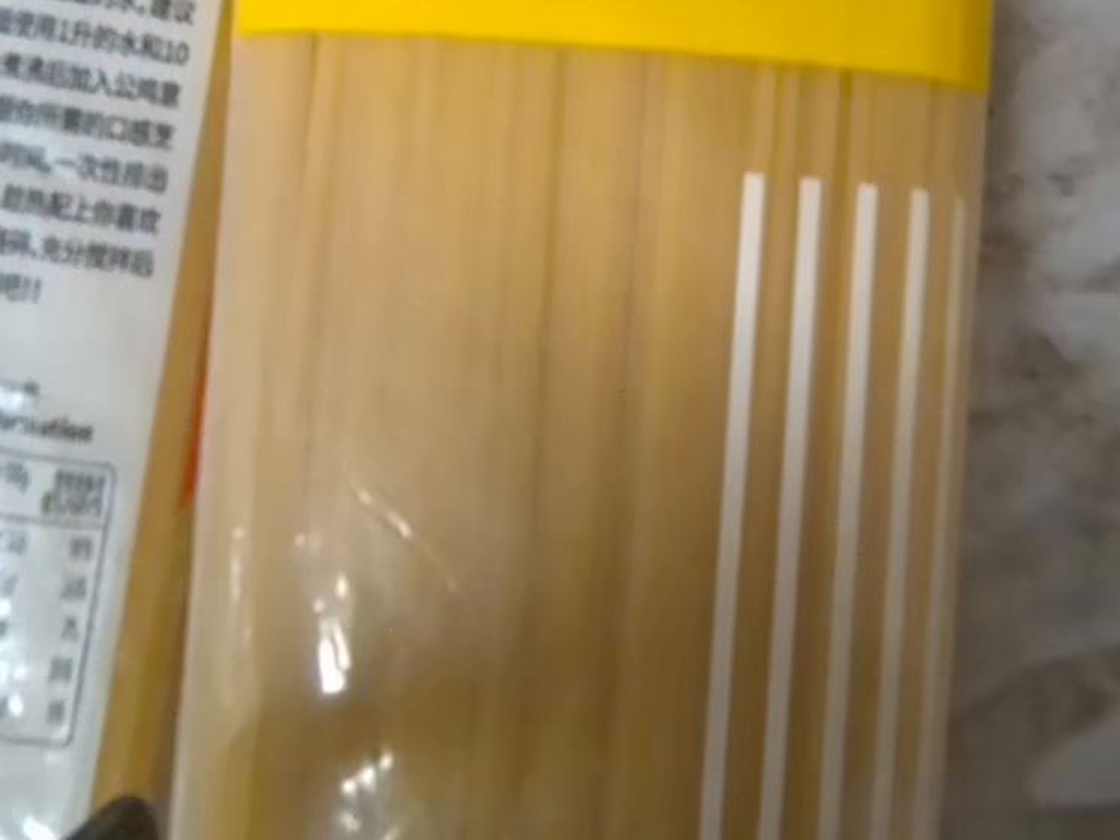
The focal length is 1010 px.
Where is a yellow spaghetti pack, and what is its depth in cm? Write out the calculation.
Pixel: (570, 472)
Edge pixels: (221, 253), (969, 304)
Span in the image = sqrt((969 - 221)^2 + (304 - 253)^2) = 750 px
True span ≈ 7.6 cm
Distance = focal length * true span / span in the image = 1010 * 7.6 / 750 = 10.2 cm
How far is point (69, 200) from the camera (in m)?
0.115
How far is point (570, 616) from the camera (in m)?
0.098
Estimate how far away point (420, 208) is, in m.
0.100
